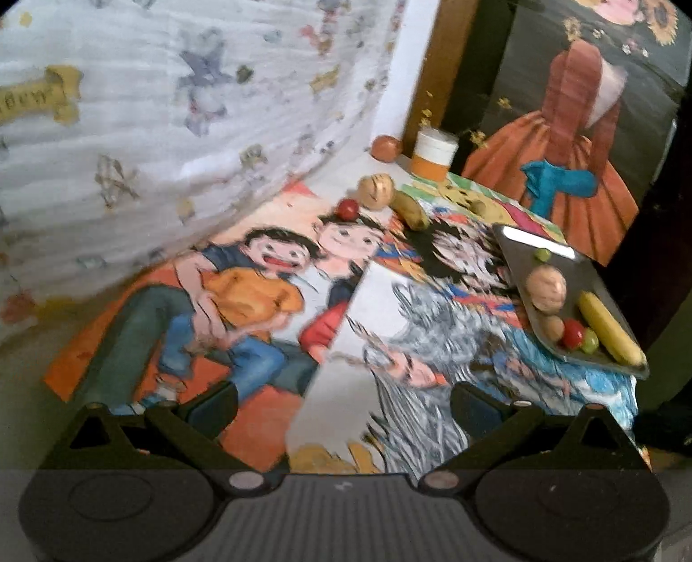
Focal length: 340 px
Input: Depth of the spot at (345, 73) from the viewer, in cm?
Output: 35.7
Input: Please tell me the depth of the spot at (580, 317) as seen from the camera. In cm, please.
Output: 35.8
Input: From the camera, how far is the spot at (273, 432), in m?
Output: 0.164
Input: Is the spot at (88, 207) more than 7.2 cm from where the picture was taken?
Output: yes
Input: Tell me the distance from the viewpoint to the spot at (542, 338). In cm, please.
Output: 28.8
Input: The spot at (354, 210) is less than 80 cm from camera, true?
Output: yes
